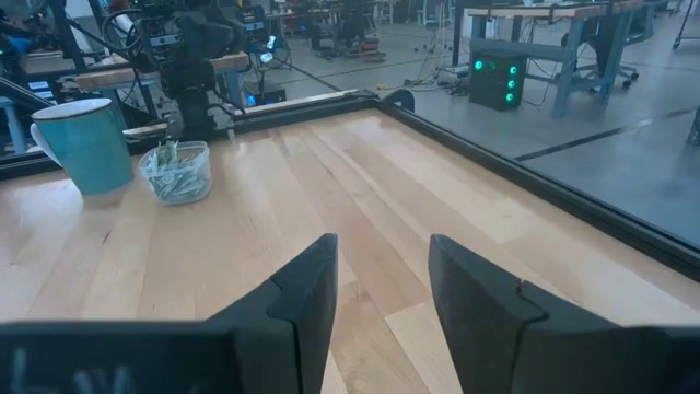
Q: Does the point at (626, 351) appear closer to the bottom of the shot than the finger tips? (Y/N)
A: Y.
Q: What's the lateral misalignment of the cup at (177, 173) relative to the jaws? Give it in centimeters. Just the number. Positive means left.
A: +22.5
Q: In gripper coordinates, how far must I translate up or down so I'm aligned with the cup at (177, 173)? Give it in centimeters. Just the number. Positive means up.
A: -7.5
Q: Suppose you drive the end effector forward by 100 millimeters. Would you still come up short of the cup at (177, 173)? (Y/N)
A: Y.
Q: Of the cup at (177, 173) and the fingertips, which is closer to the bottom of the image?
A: The fingertips.
